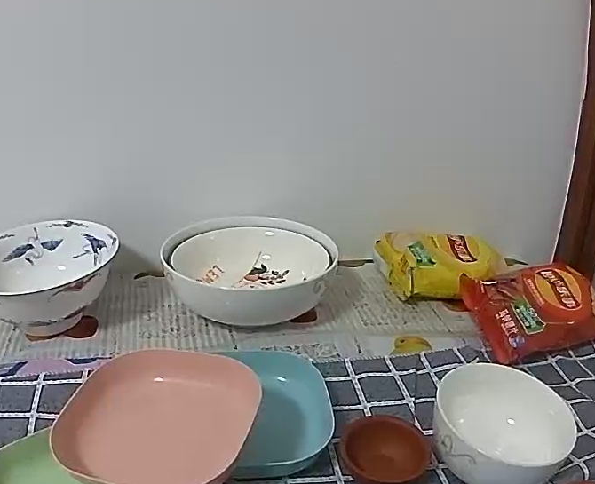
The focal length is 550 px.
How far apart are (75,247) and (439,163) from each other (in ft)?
1.61

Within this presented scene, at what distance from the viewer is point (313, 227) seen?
732 mm

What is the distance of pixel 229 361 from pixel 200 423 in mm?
53

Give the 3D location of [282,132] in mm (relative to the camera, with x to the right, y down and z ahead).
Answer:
(-16, -137, 677)

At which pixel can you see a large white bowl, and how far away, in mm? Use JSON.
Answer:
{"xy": [249, 270], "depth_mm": 672}

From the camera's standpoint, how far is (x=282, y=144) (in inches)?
26.85

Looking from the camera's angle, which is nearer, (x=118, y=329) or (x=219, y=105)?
(x=118, y=329)

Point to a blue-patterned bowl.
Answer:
[41, 274]

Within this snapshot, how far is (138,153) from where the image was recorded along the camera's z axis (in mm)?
640

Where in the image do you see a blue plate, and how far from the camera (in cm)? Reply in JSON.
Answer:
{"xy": [283, 408], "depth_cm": 45.8}

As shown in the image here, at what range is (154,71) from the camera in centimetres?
61.1

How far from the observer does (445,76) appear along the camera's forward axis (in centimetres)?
69.8

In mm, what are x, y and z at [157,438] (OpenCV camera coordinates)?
(-103, 143, 375)

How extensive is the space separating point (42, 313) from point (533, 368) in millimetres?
522

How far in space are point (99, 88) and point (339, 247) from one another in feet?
1.23

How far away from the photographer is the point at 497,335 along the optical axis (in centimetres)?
54.3

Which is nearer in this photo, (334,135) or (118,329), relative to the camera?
(118,329)

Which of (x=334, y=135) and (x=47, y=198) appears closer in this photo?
(x=47, y=198)

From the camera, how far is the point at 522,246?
0.83 metres

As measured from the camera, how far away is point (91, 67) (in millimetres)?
589

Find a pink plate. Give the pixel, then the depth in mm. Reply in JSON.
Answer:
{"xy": [159, 421], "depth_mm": 388}
